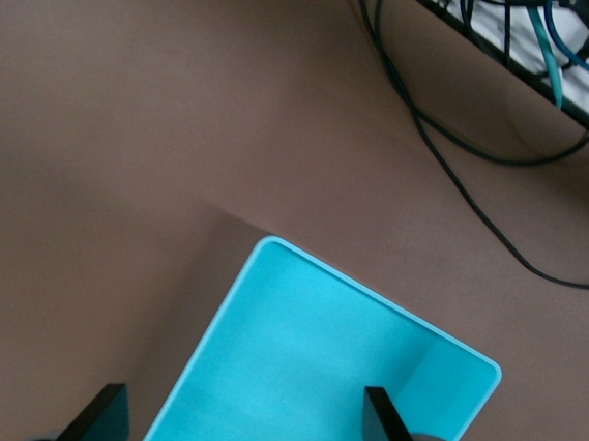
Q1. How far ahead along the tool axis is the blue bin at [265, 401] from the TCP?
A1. roughly 268 mm

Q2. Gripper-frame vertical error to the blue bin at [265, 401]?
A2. down 140 mm

